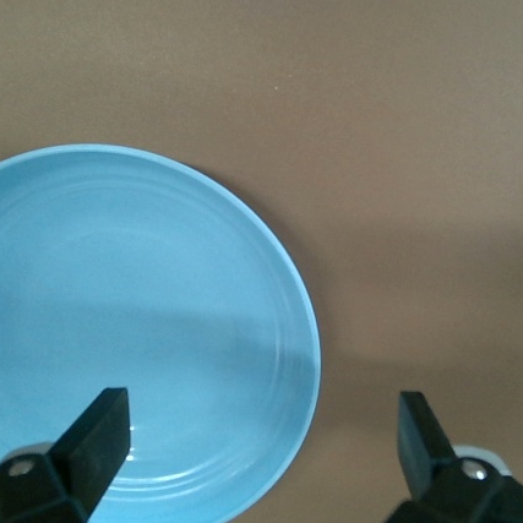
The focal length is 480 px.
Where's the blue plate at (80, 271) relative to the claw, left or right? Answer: left
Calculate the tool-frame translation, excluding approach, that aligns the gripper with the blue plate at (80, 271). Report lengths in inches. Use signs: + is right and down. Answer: -3.8, -1.3
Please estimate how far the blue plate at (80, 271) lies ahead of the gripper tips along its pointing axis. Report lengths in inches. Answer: 2.8
